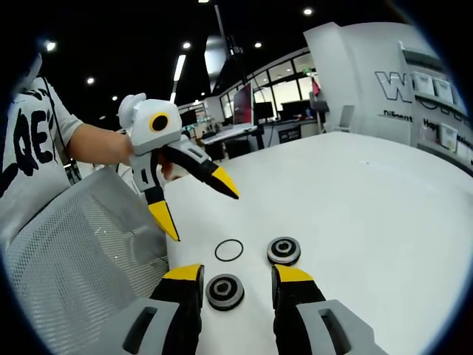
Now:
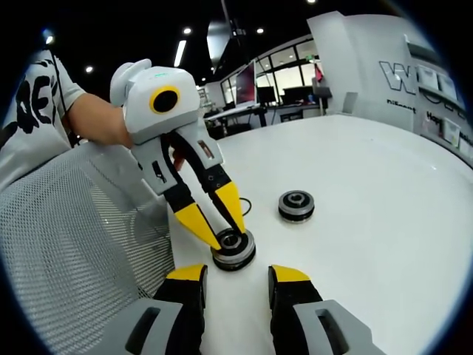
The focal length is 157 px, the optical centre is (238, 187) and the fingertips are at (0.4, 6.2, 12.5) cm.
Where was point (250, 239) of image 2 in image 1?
[238, 286]
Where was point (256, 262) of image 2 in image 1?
[245, 303]
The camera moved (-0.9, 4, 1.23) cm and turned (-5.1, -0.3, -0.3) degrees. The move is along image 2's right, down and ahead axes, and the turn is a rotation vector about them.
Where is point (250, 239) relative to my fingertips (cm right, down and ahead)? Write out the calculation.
Same point in image 1: (238, 286)
Lens distortion: too large to triangulate
Estimated depth ≈ 13.7 cm
Right of the camera ≈ 1.1 cm
Down from the camera ≈ 4.7 cm
From the fingertips = (right, down, depth) − fingertips = (1.1, 4.7, 13.7) − (0.4, 6.2, 12.5) = (0.7, -1.5, 1.2) cm
Would closing now pinch that exact spot? maybe
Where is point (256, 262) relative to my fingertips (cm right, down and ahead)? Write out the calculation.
Same point in image 1: (245, 303)
Lens distortion: too large to triangulate
Estimated depth ≈ 13.2 cm
Right of the camera ≈ 1.6 cm
Down from the camera ≈ 6.8 cm
From the fingertips = (right, down, depth) − fingertips = (1.6, 6.8, 13.2) − (0.4, 6.2, 12.5) = (1.2, 0.6, 0.7) cm
Would closing now pinch that exact spot? maybe
